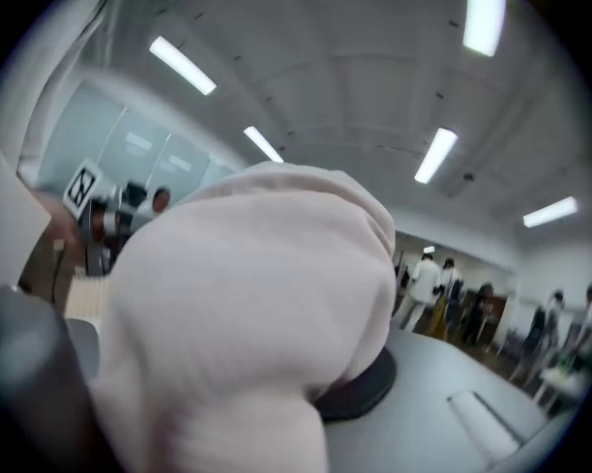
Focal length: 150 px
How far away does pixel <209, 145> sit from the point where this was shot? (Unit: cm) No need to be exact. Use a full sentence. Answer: The camera is separated from pixel <209, 145> by 272 centimeters.
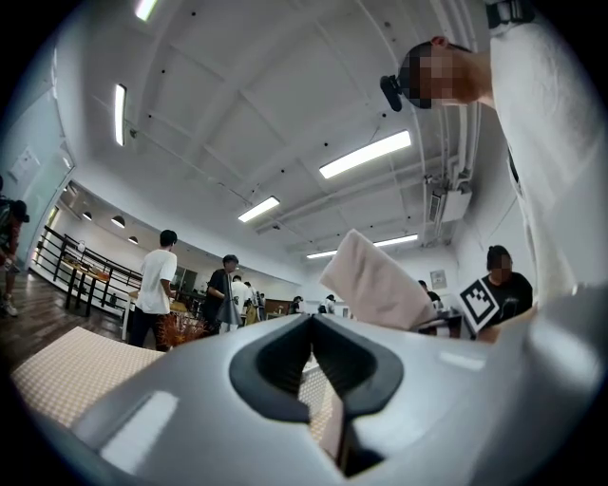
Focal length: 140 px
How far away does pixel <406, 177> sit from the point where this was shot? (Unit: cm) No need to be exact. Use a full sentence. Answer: The camera is separated from pixel <406, 177> by 228 centimeters.
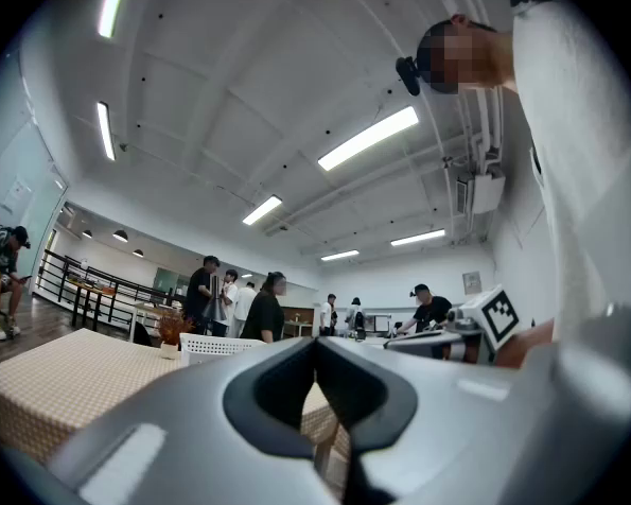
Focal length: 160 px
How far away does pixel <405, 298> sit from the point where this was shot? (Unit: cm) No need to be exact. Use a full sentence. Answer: The camera is separated from pixel <405, 298> by 415 centimeters.
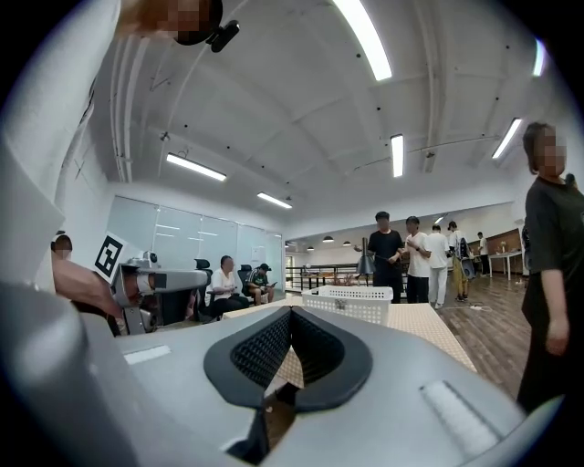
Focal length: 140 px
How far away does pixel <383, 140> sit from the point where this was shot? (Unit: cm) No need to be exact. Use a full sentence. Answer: The camera is separated from pixel <383, 140> by 234 centimeters.
